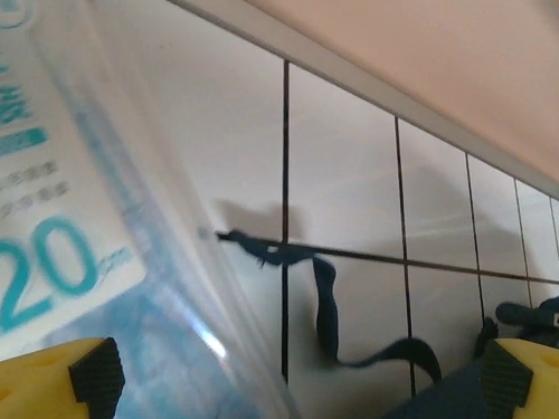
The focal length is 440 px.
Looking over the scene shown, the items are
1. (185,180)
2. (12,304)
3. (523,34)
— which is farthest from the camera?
(523,34)

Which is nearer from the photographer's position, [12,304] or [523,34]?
[12,304]

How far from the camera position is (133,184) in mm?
159

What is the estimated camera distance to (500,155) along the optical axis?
1.347 ft

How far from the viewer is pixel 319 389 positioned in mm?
205

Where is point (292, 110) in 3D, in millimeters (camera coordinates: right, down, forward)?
(7, -51, 227)

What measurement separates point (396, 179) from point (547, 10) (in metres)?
0.128

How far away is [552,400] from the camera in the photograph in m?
0.069

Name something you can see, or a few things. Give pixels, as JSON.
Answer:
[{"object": "clear plastic packet", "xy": [39, 152]}]

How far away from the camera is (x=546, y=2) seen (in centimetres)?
23.8

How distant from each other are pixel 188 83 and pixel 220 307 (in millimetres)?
94

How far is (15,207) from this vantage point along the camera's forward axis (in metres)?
0.133

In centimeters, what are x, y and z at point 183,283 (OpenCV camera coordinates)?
(-3.5, 2.7, 16.5)

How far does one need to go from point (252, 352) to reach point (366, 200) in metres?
0.115

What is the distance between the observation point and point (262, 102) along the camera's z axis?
0.214m

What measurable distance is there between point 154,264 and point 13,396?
0.293ft

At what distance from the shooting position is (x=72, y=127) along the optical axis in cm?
14.8

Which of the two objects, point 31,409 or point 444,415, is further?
point 444,415
